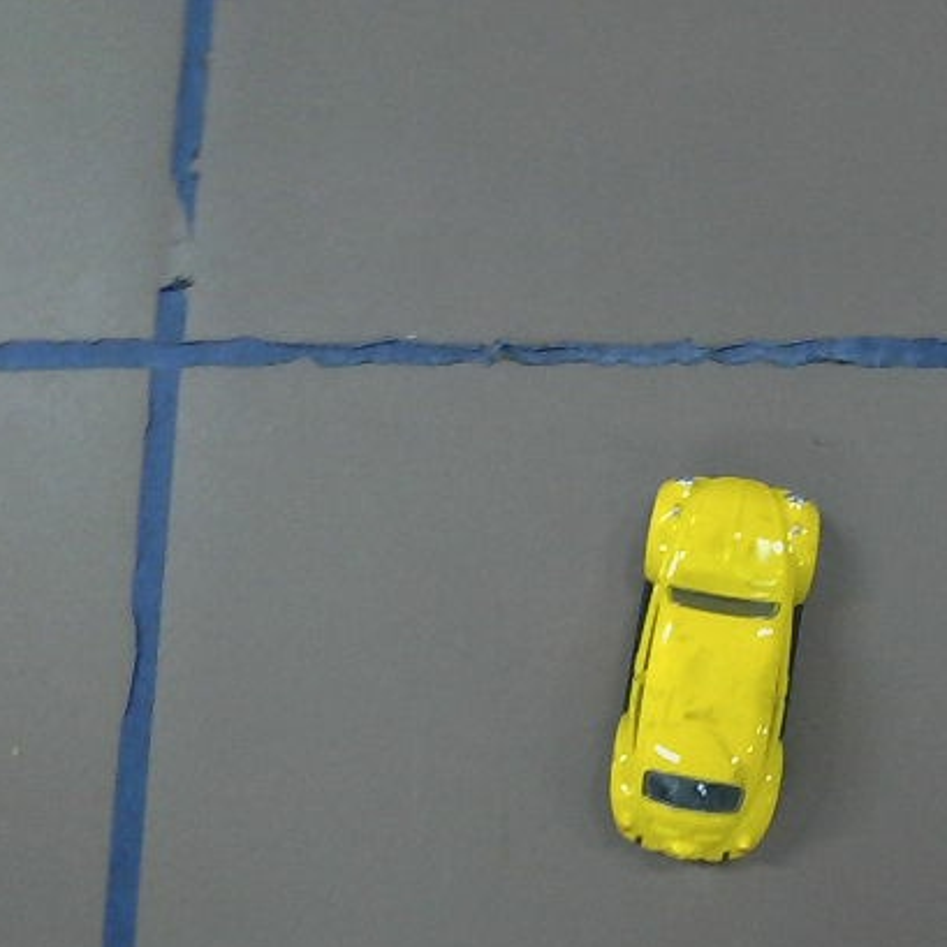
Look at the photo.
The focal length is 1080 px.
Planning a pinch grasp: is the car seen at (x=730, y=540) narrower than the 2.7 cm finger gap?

nope

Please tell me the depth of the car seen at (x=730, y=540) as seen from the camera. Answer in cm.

approximately 29.4 cm

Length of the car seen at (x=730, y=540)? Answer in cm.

approximately 10.6 cm

